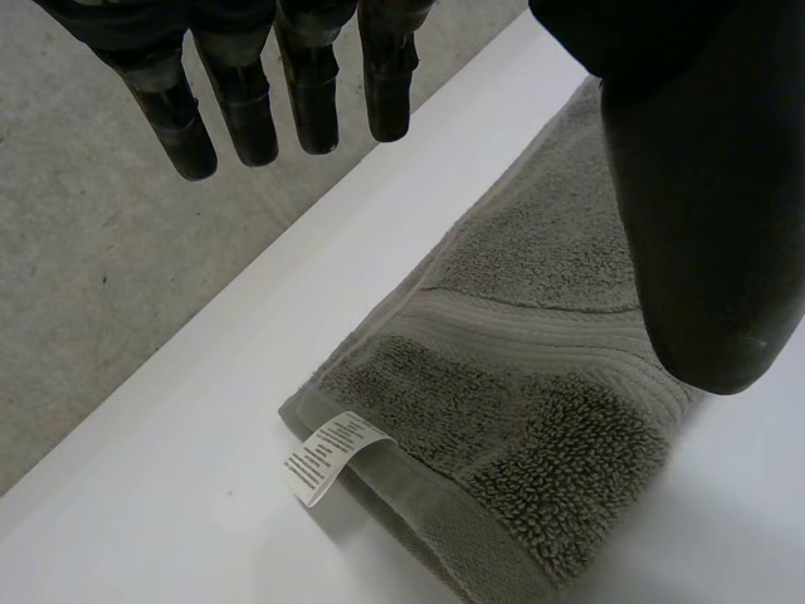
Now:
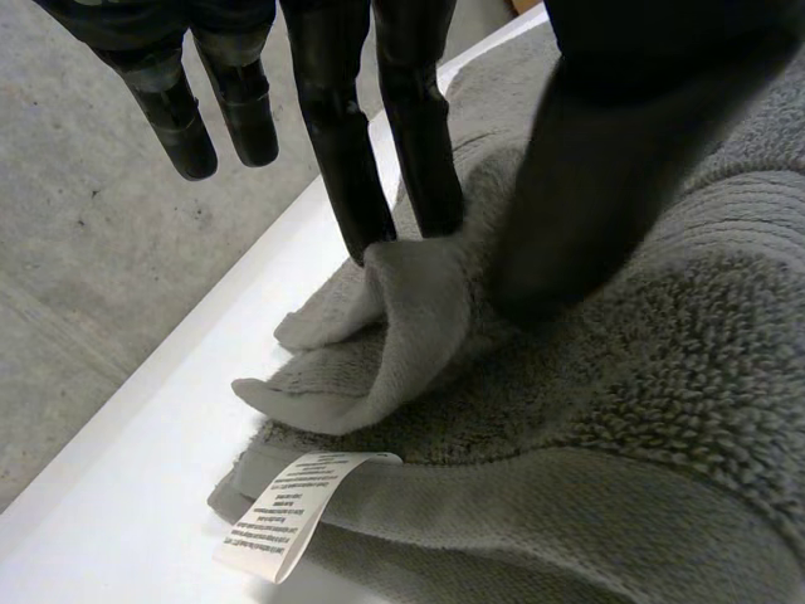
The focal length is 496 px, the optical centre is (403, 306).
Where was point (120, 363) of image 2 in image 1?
[286, 211]
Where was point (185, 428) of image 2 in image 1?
[371, 259]
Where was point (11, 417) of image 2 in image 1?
[210, 239]
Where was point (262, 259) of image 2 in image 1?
[415, 138]
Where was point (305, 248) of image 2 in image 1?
[463, 132]
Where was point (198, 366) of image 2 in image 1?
[369, 219]
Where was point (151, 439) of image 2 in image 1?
[338, 266]
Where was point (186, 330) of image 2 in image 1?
[344, 191]
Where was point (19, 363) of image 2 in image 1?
[217, 197]
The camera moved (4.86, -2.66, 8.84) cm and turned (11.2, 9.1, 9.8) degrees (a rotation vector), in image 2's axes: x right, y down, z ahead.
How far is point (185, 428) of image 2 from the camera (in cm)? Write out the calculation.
Match in image 1: (371, 259)
Lens distortion: small
Corrected for the turn = (371, 259) rotated by (-11.2, -9.1, -9.8) degrees = (291, 369)
Disparity in x = 291 - 185 = 106 px
Pixels from centre = 291 - 403 = -112 px
Depth = (focal length * move right - pixels from centre * move ahead) / disparity = (496 * 4.86 - (-112) * 8.84) / 106 = (2410.56 - (-990.08)) / 106 = 3400.64 / 106 = 32.1 cm
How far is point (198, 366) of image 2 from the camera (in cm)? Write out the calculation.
Match in image 1: (369, 219)
Lens distortion: small
Corrected for the turn = (369, 219) rotated by (-11.2, -9.1, -9.8) degrees = (283, 330)
Disparity in x = 283 - 198 = 85 px
Pixels from centre = 283 - 403 = -120 px
Depth = (focal length * move right - pixels from centre * move ahead) / disparity = (496 * 4.86 - (-120) * 8.84) / 85 = (2410.56 - (-1060.8)) / 85 = 3471.36 / 85 = 40.8 cm
